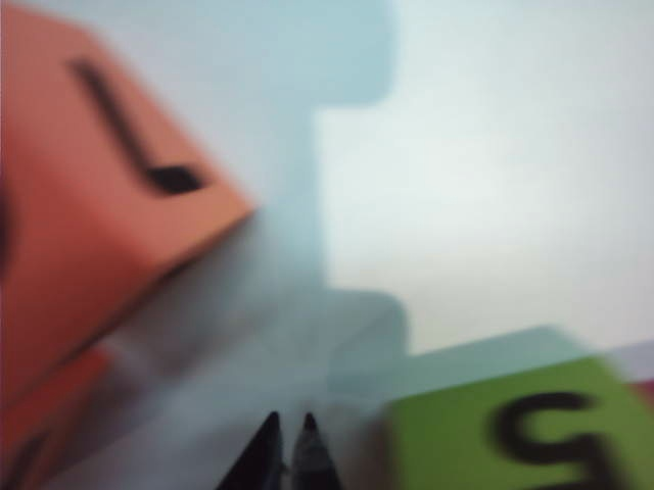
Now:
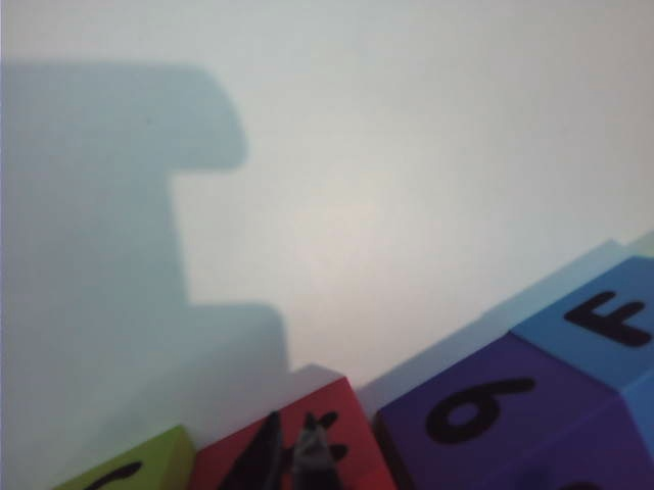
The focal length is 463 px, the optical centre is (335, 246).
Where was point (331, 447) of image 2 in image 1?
moved
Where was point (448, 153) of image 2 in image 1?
out of view
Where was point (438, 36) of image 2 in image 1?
out of view
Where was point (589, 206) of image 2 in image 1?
out of view
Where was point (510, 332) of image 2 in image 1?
out of view
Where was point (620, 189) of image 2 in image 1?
out of view
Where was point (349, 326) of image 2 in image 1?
out of view
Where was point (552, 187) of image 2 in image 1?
out of view
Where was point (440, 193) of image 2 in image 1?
out of view
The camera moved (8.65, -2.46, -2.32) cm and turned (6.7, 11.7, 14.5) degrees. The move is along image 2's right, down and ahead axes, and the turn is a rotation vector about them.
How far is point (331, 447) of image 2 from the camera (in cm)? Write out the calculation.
Match in image 1: it moved, so can't triangulate
Estimated depth ≈ 11.2 cm
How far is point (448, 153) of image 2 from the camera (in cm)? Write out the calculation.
Match in image 1: out of view, so can't triangulate
Estimated depth ≈ 13.8 cm
